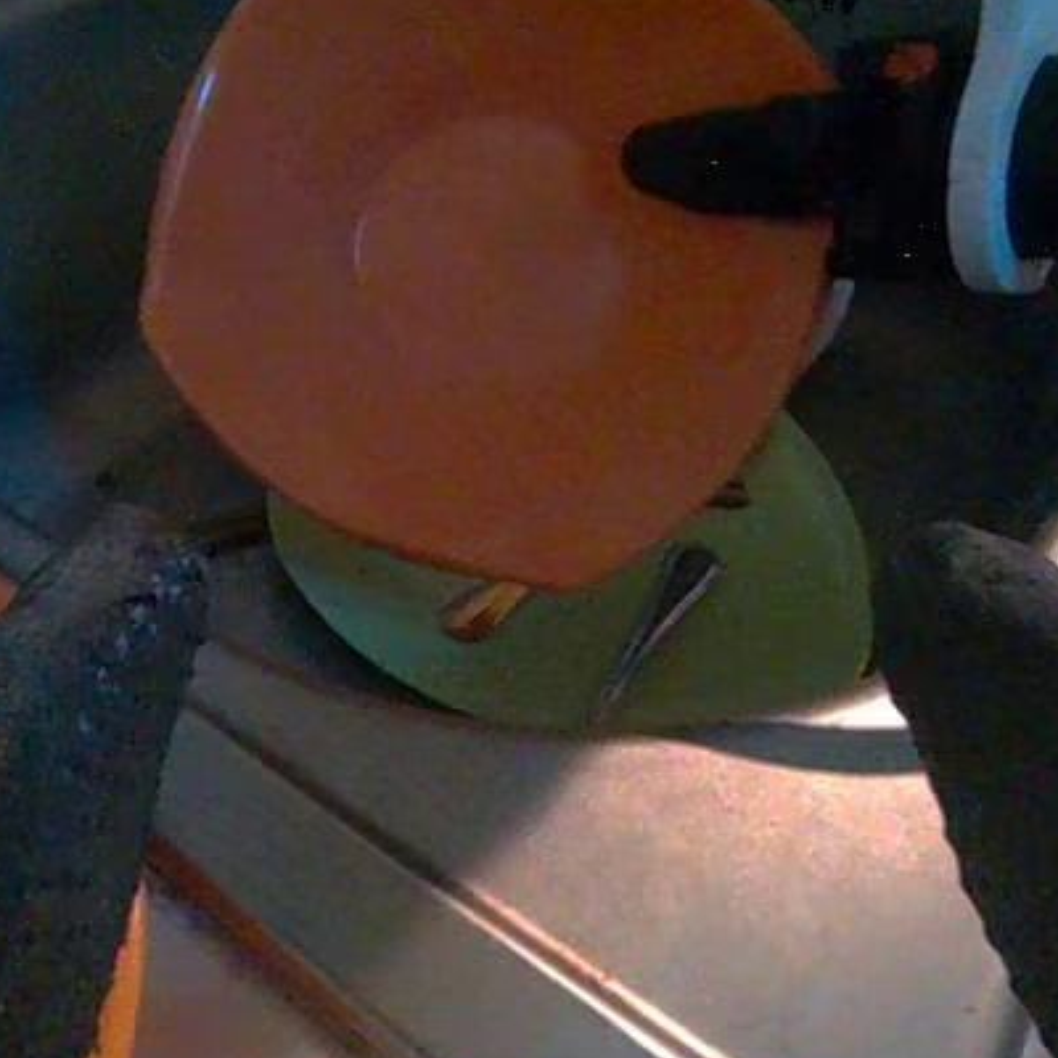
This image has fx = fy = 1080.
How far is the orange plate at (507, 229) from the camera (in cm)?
28.2
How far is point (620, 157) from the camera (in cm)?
30.1
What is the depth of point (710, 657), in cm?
37.1
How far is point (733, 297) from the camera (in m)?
0.287
